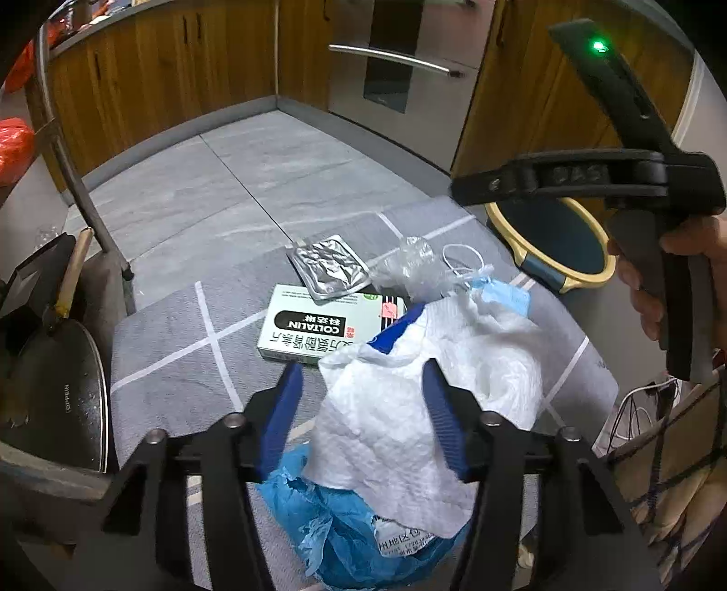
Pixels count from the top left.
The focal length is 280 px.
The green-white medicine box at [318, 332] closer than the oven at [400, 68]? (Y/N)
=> Y.
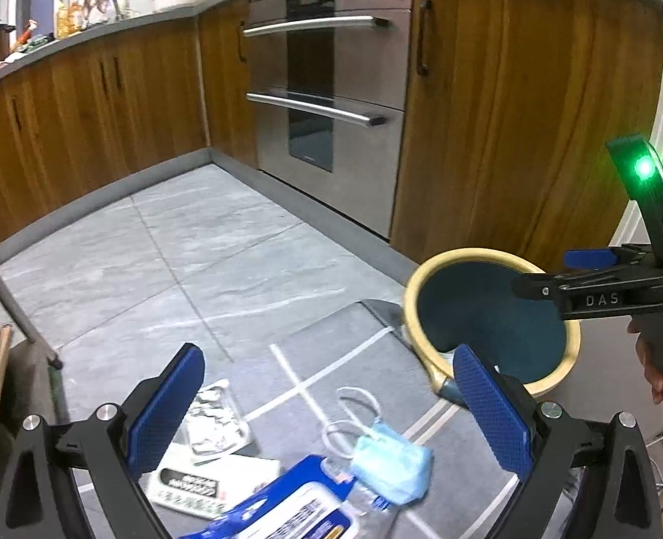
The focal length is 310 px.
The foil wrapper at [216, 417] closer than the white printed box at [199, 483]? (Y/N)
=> N.
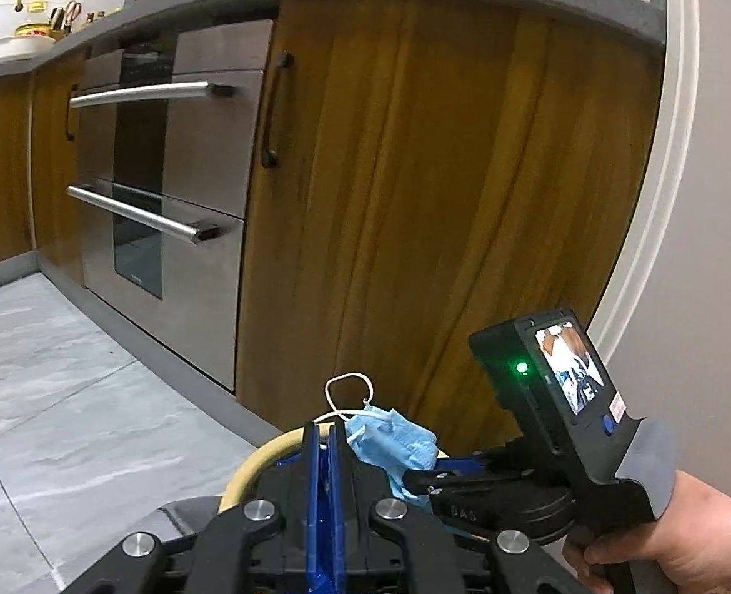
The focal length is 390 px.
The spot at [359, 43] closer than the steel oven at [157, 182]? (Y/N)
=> Y.
